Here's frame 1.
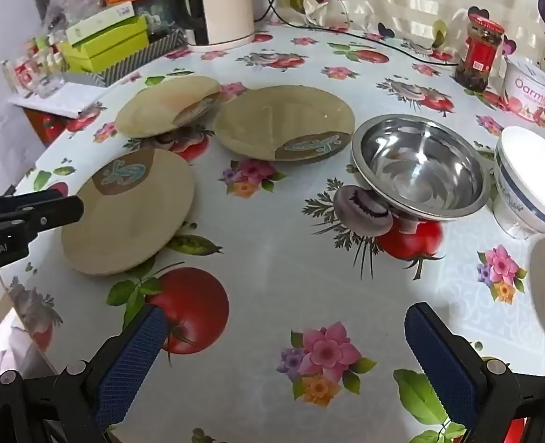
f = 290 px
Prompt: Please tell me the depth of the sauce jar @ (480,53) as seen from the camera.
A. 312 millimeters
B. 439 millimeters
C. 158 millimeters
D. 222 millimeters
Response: A.

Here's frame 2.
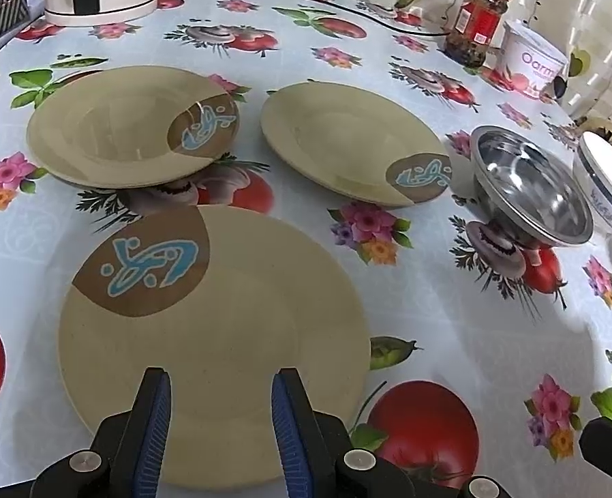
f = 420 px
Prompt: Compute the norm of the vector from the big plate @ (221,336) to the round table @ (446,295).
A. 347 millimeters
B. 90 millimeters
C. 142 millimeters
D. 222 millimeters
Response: C.

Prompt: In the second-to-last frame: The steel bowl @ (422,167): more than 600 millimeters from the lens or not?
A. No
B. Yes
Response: A.

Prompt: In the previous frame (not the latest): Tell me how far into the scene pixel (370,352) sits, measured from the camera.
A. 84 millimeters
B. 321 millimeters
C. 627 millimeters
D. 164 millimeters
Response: D.

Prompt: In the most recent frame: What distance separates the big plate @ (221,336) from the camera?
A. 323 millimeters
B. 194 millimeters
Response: B.

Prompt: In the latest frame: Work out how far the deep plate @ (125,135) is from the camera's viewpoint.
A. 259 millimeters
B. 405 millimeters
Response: A.

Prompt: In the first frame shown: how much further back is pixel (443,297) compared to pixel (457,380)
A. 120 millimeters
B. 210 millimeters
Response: A.

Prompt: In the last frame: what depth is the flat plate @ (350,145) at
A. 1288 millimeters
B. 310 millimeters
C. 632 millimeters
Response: B.

